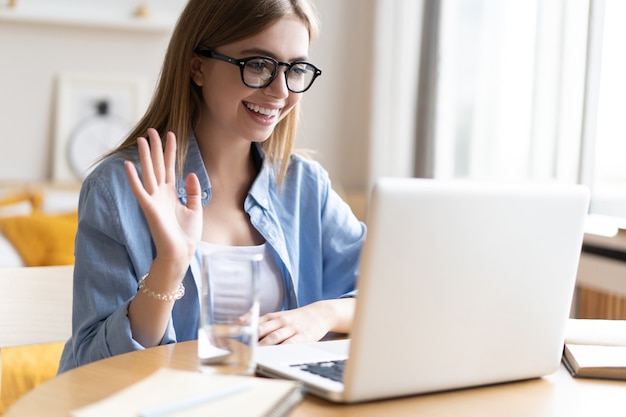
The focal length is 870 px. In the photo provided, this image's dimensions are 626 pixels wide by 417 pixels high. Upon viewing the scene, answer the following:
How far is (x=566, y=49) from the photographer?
2760 mm

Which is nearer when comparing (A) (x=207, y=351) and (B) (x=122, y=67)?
(A) (x=207, y=351)

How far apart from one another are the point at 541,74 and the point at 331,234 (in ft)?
4.99

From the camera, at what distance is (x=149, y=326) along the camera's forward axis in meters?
1.20

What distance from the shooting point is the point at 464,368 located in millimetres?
955

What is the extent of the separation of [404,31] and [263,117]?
8.79 feet

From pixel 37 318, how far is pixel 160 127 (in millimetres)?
398

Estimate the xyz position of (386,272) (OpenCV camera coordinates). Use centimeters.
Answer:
(7, 6, 85)

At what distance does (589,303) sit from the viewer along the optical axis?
2.76 m

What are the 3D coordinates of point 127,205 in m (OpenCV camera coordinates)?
(-0.29, 0.00, 1.36)

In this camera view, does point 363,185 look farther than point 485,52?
Yes

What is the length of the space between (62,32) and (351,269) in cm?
336

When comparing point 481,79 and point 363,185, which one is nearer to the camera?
point 481,79

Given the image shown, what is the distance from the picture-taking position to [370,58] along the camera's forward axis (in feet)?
15.5

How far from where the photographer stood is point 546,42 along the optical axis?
2867mm

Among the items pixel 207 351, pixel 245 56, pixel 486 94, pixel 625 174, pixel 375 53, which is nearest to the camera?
pixel 207 351

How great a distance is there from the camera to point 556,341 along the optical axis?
1.03 meters

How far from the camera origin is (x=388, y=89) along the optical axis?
4277mm

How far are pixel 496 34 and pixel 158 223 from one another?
2442 mm

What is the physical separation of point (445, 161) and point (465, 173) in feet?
0.40

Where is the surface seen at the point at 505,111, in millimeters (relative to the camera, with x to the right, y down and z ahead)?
(703, -354, 3168)

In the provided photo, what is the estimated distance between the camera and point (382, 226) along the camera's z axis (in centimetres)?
84

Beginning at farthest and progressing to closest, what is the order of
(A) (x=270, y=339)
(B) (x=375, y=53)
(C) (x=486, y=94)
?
(B) (x=375, y=53) > (C) (x=486, y=94) > (A) (x=270, y=339)
